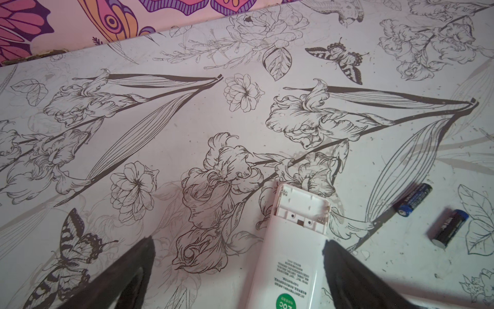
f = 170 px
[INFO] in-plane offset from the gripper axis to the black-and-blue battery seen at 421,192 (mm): 187 right / 25 down
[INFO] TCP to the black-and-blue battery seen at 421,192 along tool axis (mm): 75
